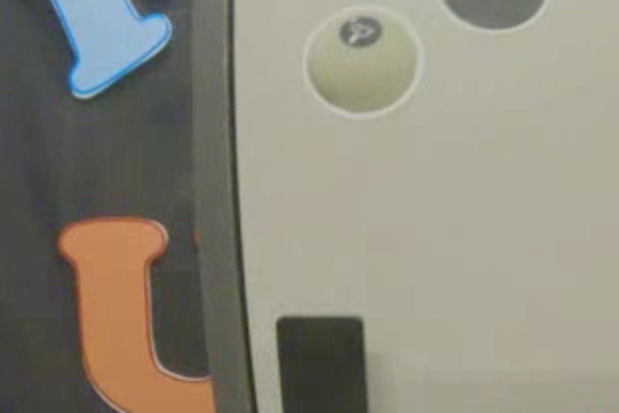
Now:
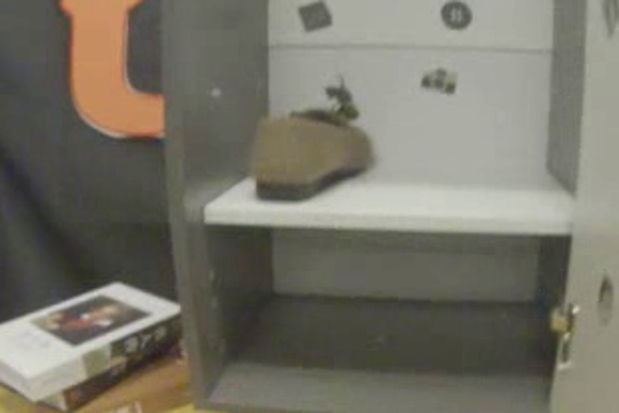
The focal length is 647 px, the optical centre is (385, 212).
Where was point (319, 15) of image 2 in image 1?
hidden
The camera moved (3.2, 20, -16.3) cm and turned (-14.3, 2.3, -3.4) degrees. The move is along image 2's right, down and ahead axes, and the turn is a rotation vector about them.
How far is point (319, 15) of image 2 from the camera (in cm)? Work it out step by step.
Same point in image 1: hidden, so can't triangulate
Depth by eye: about 74.9 cm
